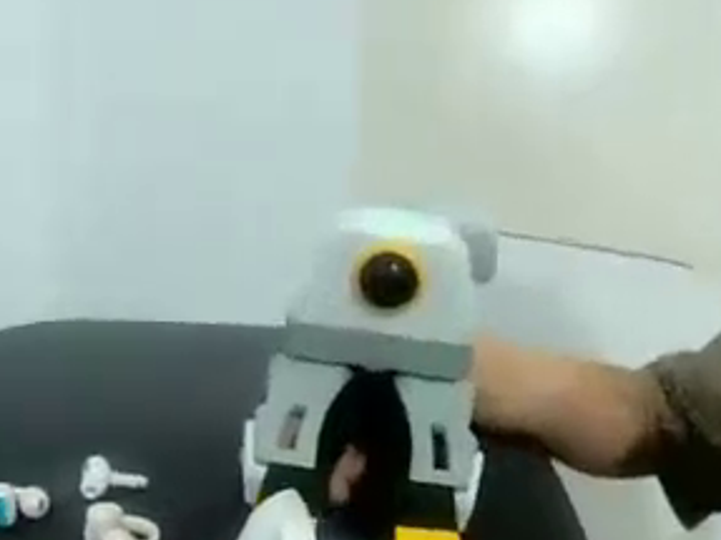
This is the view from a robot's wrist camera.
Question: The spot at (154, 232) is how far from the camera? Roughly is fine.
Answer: 73 cm.

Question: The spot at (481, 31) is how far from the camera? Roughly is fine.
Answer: 67 cm.

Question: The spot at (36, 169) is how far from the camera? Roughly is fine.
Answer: 71 cm.

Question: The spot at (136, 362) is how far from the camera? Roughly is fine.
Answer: 47 cm.

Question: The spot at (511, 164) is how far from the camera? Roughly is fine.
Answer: 68 cm.

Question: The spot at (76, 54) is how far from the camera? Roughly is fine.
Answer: 72 cm.

